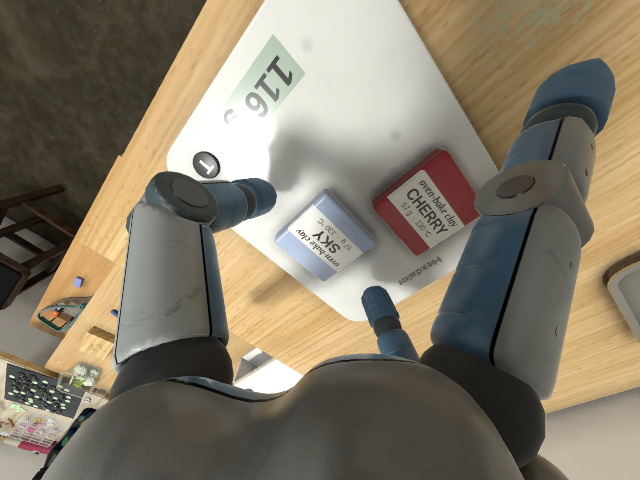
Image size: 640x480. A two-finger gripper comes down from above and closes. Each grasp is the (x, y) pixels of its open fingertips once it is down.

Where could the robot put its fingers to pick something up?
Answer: [[292, 186], [361, 266]]

